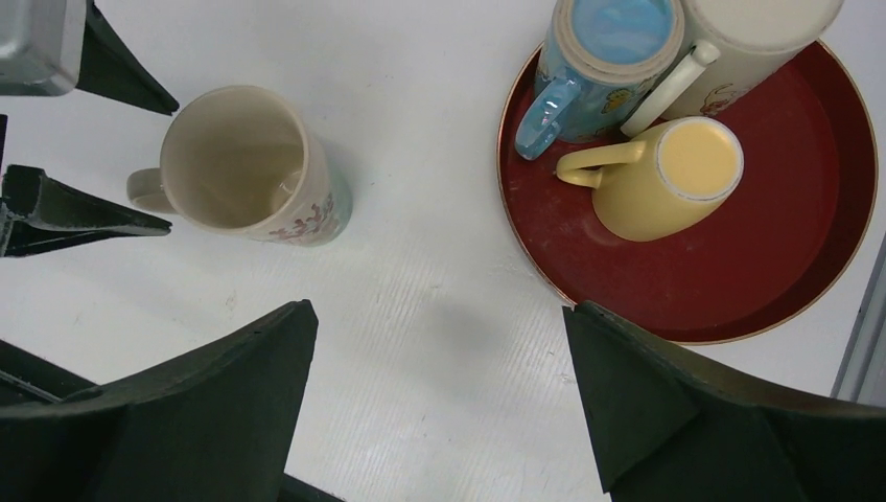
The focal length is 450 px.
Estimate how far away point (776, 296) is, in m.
0.368
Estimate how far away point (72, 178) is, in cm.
42.4
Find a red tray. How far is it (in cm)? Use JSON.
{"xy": [712, 282], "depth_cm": 37.3}
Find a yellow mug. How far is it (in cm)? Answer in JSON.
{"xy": [666, 178], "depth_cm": 28.1}
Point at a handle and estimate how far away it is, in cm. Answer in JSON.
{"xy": [702, 54], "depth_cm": 29.0}
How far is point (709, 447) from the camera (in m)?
0.069
